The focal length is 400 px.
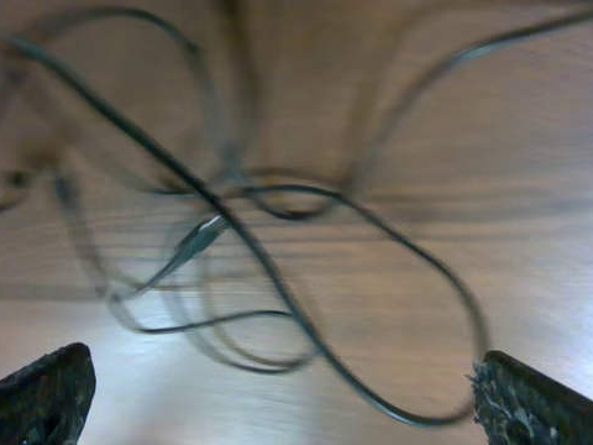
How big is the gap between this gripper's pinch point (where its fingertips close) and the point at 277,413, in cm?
21.2

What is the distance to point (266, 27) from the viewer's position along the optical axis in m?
0.187

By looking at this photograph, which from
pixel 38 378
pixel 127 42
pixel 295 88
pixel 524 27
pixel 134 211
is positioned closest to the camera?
pixel 38 378

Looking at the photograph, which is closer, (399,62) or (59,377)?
(59,377)

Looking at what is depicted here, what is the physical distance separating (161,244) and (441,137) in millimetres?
185

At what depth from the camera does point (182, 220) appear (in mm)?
250

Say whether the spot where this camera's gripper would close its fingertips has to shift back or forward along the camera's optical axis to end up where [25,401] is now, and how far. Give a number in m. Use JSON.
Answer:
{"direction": "back", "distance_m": 0.025}

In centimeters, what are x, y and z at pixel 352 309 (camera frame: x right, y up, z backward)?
(3.1, -4.9, -22.6)

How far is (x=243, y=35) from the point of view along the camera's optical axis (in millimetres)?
192

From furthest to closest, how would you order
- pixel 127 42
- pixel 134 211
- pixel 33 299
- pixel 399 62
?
pixel 33 299 > pixel 134 211 > pixel 127 42 > pixel 399 62

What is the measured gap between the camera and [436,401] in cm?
22.6

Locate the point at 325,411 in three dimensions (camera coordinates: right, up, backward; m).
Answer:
(0.019, -0.123, -0.263)

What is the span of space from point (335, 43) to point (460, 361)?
17.1cm

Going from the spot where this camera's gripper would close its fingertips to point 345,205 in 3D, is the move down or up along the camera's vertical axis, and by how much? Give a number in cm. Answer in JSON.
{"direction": "up", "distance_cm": 4.3}

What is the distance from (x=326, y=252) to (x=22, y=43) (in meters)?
0.231

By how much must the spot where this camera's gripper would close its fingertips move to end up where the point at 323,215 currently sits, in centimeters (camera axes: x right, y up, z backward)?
(1.6, 3.8, -11.6)

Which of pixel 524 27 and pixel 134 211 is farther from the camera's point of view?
pixel 134 211

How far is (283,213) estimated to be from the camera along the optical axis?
220 millimetres

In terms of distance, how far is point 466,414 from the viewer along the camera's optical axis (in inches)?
8.74

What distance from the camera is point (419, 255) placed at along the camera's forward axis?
19.9 cm

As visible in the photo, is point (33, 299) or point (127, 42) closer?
point (127, 42)

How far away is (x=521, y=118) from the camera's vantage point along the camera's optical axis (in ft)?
0.529

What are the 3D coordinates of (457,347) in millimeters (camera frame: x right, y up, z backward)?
(84, -65, -209)

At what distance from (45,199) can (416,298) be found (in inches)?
10.68

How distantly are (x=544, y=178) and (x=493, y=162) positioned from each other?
20 millimetres

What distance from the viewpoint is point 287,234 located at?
22.4 cm

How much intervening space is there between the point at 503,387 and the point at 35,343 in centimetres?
42.6
